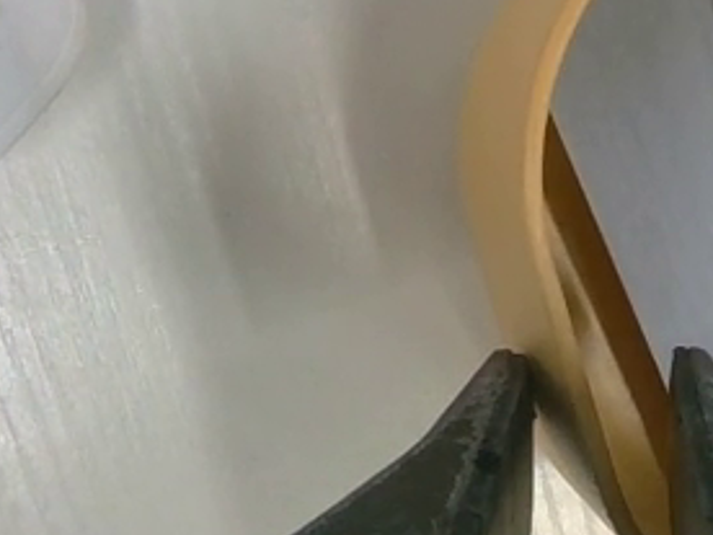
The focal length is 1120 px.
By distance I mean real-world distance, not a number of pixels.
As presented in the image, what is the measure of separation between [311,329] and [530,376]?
3.8 cm

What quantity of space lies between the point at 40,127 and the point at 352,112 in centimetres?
4.0

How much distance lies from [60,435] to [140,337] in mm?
16

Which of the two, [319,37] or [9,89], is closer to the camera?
[9,89]

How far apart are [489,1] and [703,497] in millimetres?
90

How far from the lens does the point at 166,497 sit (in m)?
0.164

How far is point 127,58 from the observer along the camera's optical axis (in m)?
0.154

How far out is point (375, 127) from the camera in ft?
0.527

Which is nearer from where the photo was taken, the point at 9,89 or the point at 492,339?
the point at 9,89

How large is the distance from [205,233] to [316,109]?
0.022 m

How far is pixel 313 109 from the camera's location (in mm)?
159

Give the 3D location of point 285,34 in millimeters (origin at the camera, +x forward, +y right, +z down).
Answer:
(157, -9, -32)

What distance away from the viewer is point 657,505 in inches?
5.45

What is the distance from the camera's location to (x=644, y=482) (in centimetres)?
14.0

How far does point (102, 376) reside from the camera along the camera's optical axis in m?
0.160

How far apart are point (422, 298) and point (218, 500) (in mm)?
40

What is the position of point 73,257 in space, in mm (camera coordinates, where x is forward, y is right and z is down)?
(157, -36, -2)

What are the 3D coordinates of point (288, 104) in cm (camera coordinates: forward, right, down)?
(15.8, -0.9, -2.2)

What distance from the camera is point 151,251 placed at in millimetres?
159

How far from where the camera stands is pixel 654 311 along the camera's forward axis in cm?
15.0

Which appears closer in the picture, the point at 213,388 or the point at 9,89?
the point at 9,89
